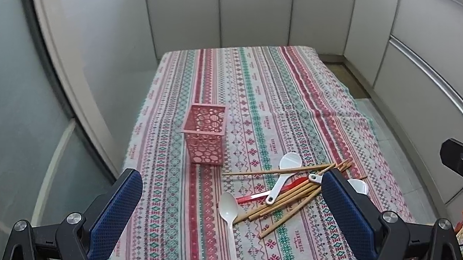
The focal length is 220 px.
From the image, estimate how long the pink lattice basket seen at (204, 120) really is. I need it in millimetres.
around 122mm
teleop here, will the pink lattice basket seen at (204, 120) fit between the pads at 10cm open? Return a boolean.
true
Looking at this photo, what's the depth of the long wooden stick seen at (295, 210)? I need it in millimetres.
around 355mm
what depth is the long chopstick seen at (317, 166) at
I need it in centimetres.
around 42.7cm
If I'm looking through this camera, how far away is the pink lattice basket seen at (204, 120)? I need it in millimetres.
around 456mm
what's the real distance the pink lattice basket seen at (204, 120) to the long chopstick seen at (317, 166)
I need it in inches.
around 10.0in
